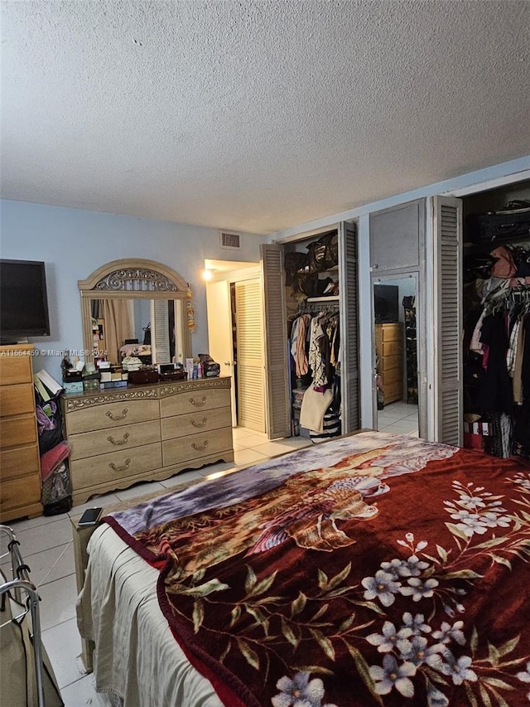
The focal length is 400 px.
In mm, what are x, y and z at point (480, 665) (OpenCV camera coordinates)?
(451, 651, 842)

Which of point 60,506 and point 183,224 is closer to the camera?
point 60,506

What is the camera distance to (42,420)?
124 inches

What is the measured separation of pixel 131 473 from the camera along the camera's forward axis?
11.4 ft

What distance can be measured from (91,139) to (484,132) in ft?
7.59

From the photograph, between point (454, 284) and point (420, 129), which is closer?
point (420, 129)

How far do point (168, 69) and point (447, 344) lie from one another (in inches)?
107

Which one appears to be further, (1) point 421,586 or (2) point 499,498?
(2) point 499,498

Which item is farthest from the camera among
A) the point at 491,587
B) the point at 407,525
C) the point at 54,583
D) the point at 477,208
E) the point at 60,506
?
the point at 477,208

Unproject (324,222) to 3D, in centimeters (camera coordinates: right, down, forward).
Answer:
(63, -140, 430)

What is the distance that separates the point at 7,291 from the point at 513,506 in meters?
3.52

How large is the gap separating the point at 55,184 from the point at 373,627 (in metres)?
3.30

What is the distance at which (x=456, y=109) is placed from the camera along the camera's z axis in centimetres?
213

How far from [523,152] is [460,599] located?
294cm

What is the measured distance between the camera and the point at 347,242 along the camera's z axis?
389 centimetres

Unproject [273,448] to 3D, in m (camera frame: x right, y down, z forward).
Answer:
(0.10, 1.06, 4.47)

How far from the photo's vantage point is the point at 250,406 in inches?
209

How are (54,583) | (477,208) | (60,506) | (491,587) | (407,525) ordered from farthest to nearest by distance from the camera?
(477,208) > (60,506) > (54,583) > (407,525) > (491,587)

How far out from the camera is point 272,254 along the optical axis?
183 inches

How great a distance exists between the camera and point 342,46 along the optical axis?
1598 millimetres

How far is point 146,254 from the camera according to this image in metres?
4.00

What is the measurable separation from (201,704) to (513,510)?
1.19 meters

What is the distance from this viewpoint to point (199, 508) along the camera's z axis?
5.05ft
